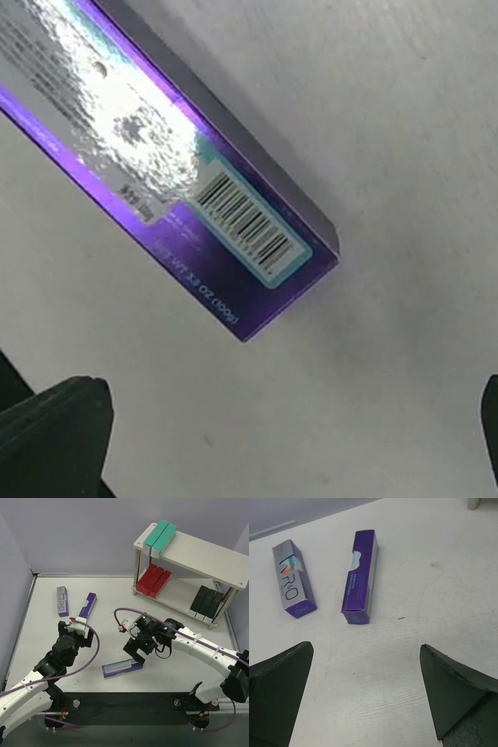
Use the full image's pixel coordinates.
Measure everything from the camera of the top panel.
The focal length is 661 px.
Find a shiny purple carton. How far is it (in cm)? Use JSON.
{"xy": [84, 114], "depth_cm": 20.9}
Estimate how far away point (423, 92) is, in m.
0.242
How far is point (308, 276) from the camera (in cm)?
22.7
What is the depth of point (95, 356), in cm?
28.8
